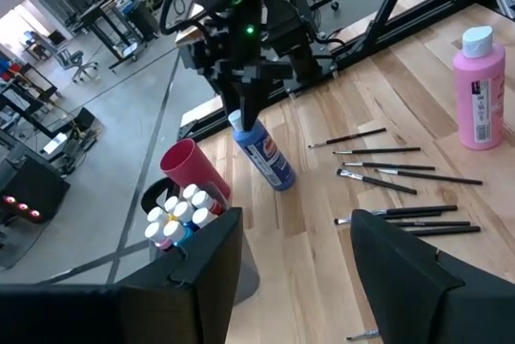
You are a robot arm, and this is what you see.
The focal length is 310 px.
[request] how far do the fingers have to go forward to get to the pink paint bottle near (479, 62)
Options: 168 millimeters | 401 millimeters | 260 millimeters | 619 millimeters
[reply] 260 millimeters
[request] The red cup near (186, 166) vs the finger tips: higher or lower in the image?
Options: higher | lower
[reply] higher
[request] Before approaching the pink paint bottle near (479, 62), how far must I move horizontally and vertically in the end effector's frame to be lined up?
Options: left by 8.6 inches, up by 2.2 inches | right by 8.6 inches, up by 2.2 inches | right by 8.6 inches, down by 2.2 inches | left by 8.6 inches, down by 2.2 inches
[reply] right by 8.6 inches, up by 2.2 inches
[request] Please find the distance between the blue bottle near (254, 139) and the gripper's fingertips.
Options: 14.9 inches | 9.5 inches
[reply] 14.9 inches
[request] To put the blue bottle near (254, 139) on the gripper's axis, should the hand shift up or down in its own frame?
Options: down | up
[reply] down
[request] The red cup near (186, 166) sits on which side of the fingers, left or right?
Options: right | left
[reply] left
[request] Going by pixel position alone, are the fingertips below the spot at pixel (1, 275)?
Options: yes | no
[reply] no
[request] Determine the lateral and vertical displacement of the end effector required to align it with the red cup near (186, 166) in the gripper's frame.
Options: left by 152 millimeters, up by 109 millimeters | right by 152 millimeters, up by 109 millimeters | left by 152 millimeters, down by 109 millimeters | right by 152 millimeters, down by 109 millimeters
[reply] left by 152 millimeters, down by 109 millimeters
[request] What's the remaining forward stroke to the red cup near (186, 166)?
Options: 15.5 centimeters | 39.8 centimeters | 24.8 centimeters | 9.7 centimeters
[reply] 39.8 centimeters
